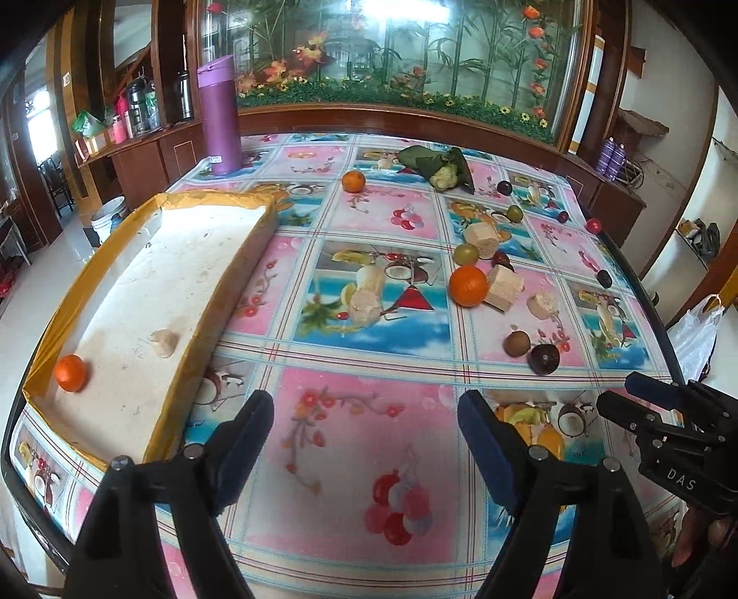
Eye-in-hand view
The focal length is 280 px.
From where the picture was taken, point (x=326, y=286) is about 0.25 m away.
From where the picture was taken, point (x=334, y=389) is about 0.19 m away.
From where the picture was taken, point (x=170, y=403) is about 0.13 m away.
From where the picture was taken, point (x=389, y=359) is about 0.20 m away.
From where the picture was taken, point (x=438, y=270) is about 0.27 m away.
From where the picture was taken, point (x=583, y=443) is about 0.16 m away.
